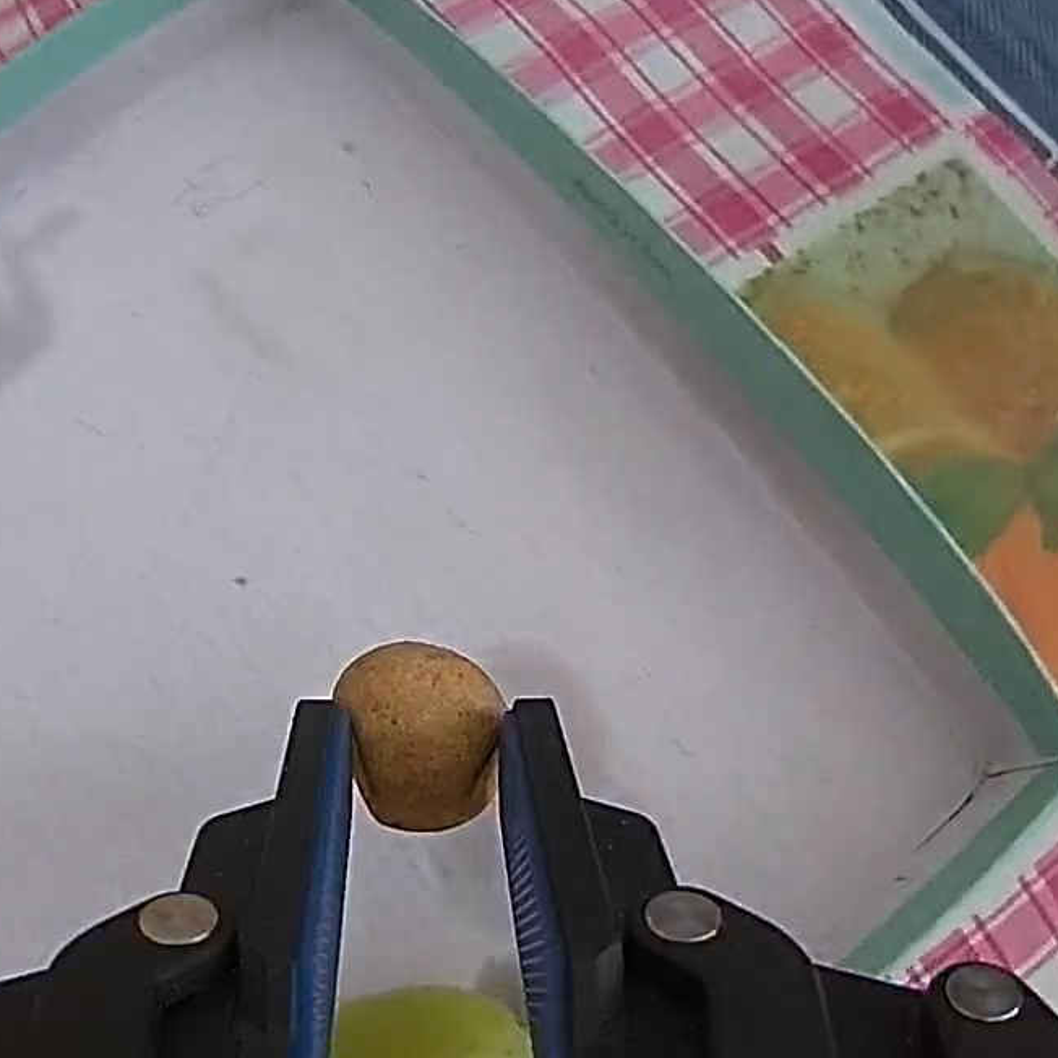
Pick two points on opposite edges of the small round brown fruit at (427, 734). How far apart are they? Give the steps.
True span ≈ 2.6 cm
Opposite edges: (406, 639), (449, 829)
Span in pixels = √((449 − 406)² + (829 − 639)²) = 195 px
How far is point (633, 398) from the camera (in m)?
0.173
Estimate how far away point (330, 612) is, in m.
0.168
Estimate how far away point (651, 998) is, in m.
0.070
